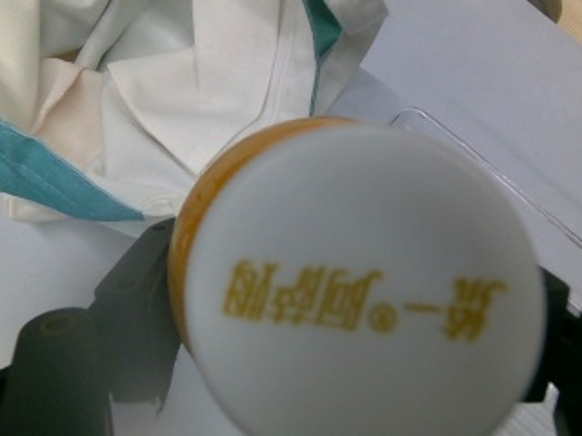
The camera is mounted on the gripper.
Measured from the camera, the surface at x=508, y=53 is thirty-one centimetres away.
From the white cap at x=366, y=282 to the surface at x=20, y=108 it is twenty-eight centimetres.
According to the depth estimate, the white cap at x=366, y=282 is six centimetres from the camera.
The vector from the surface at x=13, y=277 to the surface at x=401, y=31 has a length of thirty-seven centimetres.
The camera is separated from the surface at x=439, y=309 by six centimetres.
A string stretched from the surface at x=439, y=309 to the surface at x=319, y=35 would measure nineteen centimetres.
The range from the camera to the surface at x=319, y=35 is twenty-one centimetres.
